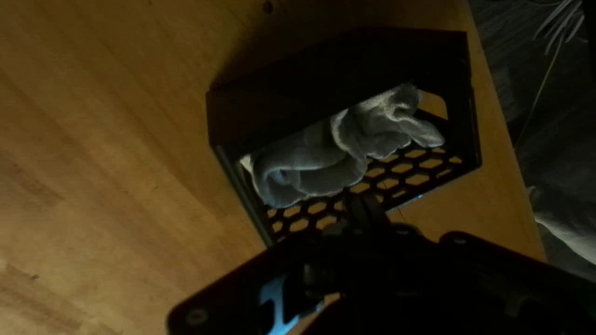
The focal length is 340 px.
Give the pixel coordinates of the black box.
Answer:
[303,97]

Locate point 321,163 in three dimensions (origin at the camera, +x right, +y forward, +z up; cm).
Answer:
(1.4, 22.6, 0.4)

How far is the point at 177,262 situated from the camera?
33.1 centimetres

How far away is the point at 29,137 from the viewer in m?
0.255

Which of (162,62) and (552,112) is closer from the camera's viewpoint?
(162,62)

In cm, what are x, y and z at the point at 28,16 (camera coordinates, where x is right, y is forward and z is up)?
(-17.9, 22.6, 10.2)

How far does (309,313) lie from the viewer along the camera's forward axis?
121 millimetres

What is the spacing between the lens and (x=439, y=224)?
39.5cm

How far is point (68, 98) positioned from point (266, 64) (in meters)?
0.149

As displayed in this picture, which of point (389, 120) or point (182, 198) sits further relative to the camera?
point (182, 198)

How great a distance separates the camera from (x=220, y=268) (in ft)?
1.136

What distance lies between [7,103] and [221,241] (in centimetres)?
19.8

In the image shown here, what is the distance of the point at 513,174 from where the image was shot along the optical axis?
1.280ft

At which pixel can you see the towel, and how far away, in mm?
(358, 134), 239 mm

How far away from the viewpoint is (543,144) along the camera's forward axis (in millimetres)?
1576

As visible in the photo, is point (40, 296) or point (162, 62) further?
point (40, 296)

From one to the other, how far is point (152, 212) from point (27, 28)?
16.1 cm

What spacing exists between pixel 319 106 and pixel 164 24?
0.496ft

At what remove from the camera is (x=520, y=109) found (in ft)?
4.786
